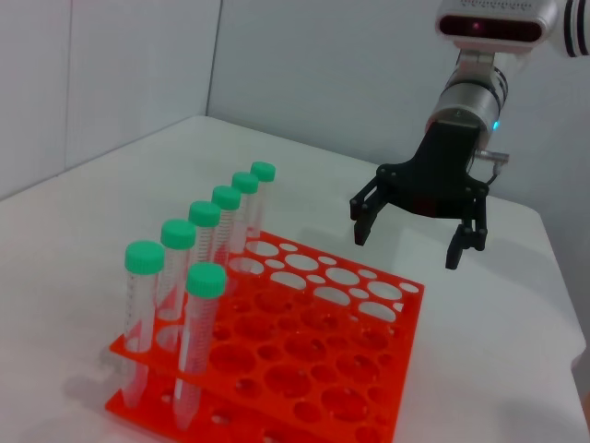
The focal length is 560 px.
Which is nearest the camera out of the surface at [271, 124] and the surface at [131, 230]?
[A] the surface at [131, 230] [B] the surface at [271, 124]
Answer:
A
Which is at a greater distance from the camera, the surface at [584, 285] or the surface at [143, 109]?
[A] the surface at [584, 285] [B] the surface at [143, 109]
Answer:
A
For this photo, is the surface at [323, 71] or the surface at [14, 17] closer to the camera?
[A] the surface at [323, 71] [B] the surface at [14, 17]
Answer:
B
the surface at [587, 293] further than 2000 mm from cam
[A] No [B] Yes
Answer:
A
The surface at [14, 17] from the surface at [587, 293], distance?
[A] 1578 mm [B] 286 mm [C] 505 mm [D] 893 mm
Answer:
D
Can you measure the surface at [323, 71] to the surface at [131, 230]?
[A] 308 mm [B] 467 mm
Answer:
B
